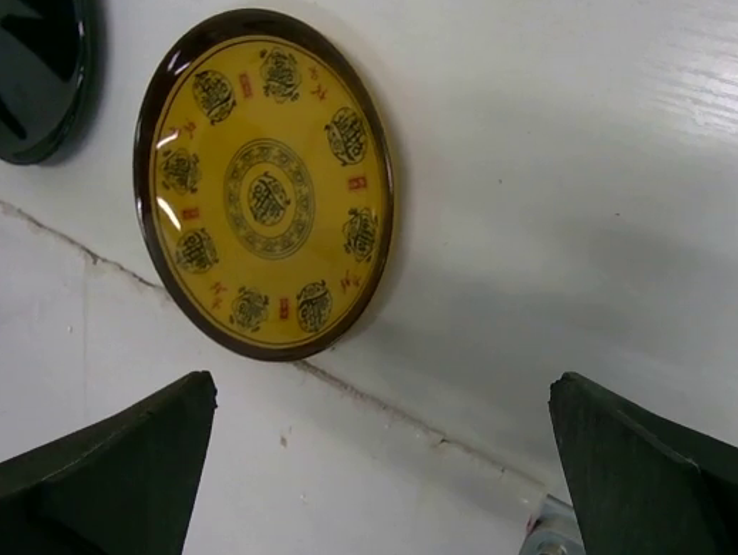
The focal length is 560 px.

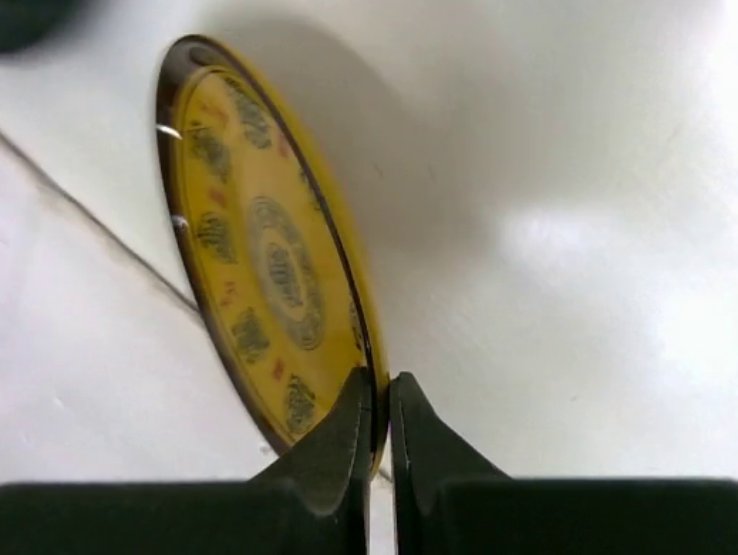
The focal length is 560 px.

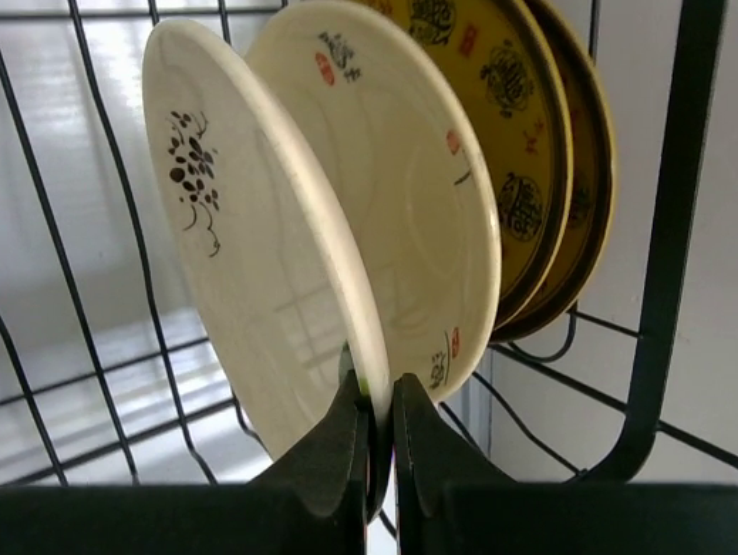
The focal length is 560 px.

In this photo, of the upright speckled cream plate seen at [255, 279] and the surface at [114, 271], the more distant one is the surface at [114, 271].
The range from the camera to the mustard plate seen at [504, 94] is 184mm.
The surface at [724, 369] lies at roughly 284mm from the camera.
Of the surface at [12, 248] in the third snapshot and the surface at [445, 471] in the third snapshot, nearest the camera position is the surface at [445, 471] in the third snapshot.
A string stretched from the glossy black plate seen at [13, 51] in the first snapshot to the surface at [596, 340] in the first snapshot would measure 361mm.
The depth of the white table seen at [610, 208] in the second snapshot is 178mm.
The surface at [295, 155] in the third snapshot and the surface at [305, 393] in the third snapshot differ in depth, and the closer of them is the surface at [295, 155] in the third snapshot.
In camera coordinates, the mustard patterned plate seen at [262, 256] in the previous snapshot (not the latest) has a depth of 208mm.
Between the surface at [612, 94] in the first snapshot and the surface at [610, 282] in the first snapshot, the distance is 61mm.
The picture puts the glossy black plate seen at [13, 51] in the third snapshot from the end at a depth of 342mm.
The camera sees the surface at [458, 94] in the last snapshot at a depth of 197mm.
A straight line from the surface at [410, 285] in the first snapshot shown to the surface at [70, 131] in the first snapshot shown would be 228mm long.
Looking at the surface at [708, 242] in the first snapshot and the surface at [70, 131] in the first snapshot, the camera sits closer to the surface at [708, 242] in the first snapshot.
